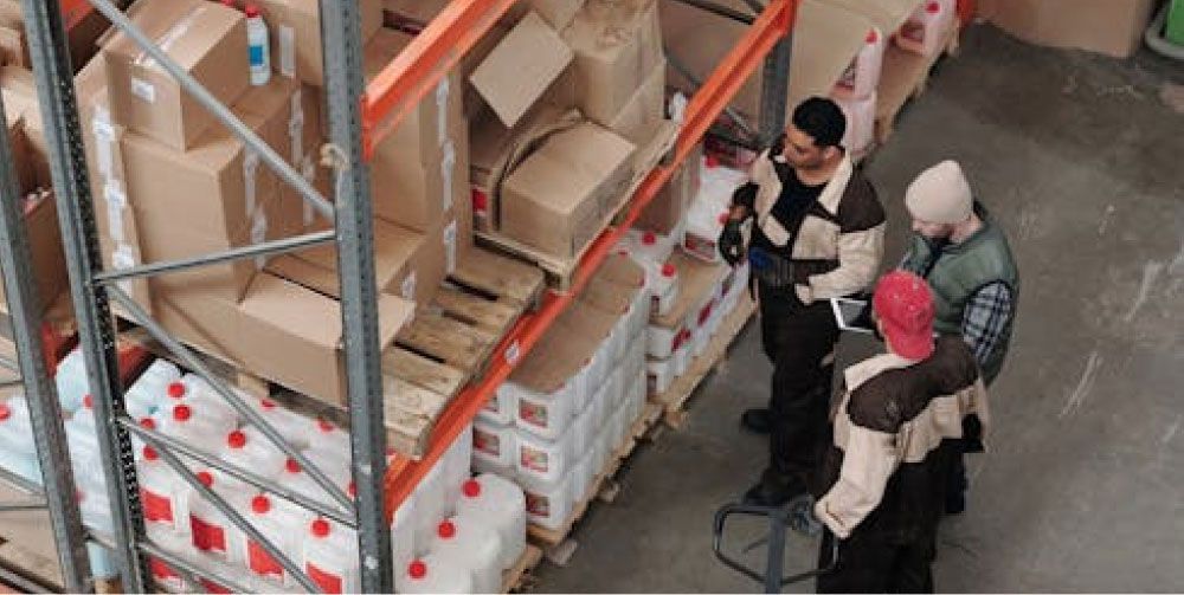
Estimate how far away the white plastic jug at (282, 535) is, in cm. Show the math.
Edge pixels: (282, 498), (278, 584)
Real size ≈ 31.5 cm
Size in pixels = √((282 − 278)² + (584 − 498)²) = 86 px
Focal length ≈ 2000 px
Distance from the camera = focal length × real size ÷ size in pixels = 2000 × 31.5 ÷ 86 = 732.6 cm
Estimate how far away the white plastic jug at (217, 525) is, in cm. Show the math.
Edge pixels: (214, 474), (218, 558)
Real size ≈ 31.4 cm
Size in pixels = √((218 − 214)² + (558 − 474)²) = 84 px
Distance from the camera = focal length × real size ÷ size in pixels = 2000 × 31.4 ÷ 84 = 747.6 cm
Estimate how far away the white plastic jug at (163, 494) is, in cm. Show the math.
Edge pixels: (150, 446), (160, 525)
Real size ≈ 29.9 cm
Size in pixels = √((160 − 150)² + (525 − 446)²) = 80 px
Distance from the camera = focal length × real size ÷ size in pixels = 2000 × 29.9 ÷ 80 = 747.5 cm
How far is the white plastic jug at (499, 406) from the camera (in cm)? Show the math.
Edge pixels: (506, 382), (506, 424)
Real size ≈ 16.9 cm
Size in pixels = 424 − 382 = 42 px
Distance from the camera = focal length × real size ÷ size in pixels = 2000 × 16.9 ÷ 42 = 804.8 cm
